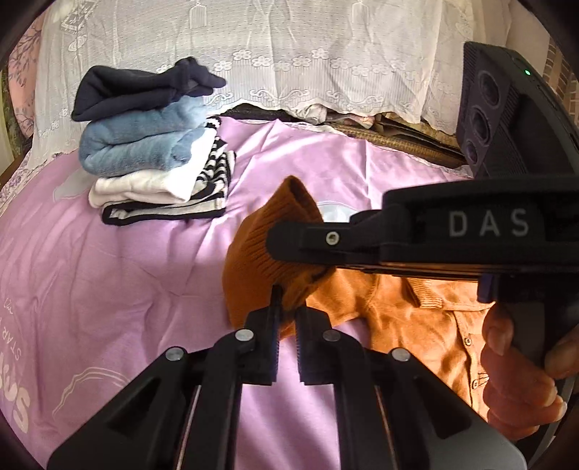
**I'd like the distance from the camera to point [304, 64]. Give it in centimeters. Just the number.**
48.3

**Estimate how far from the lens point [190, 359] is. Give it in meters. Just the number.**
0.065

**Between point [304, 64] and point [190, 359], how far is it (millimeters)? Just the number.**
680

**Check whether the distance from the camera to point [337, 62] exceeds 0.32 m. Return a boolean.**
True

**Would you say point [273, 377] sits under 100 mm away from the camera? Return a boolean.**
True

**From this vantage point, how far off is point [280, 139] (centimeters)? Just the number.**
48.7

